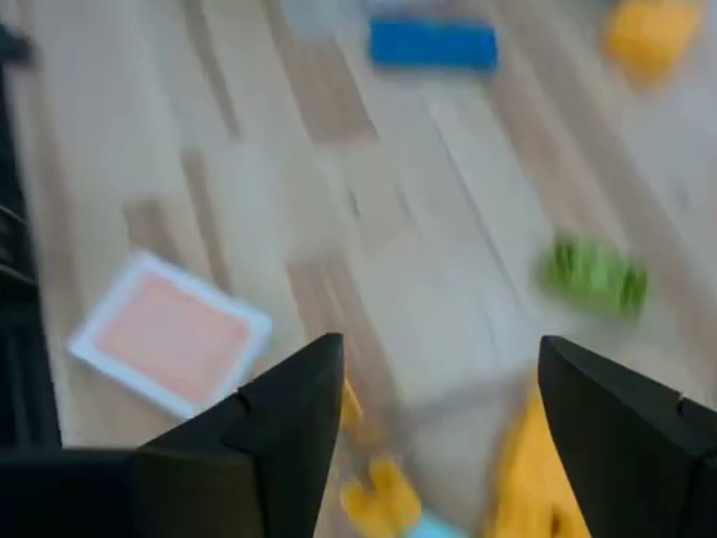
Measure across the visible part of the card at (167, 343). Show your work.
True size ≈ 6.9 cm
Opposite edges: (138, 393), (204, 281)
Size in the image = sqrt((204 - 138)^2 + (393 - 281)^2) = 130 px
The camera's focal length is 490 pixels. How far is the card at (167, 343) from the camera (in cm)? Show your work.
Distance = focal length * true size / size in the image = 490 * 6.9 / 130 = 26.0 cm
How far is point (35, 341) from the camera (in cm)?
27.9
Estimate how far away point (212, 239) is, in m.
0.310
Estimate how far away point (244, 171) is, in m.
0.329
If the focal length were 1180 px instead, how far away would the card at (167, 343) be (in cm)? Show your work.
Distance = focal length * true size / size in the image = 1180 * 6.9 / 130 = 62.6 cm
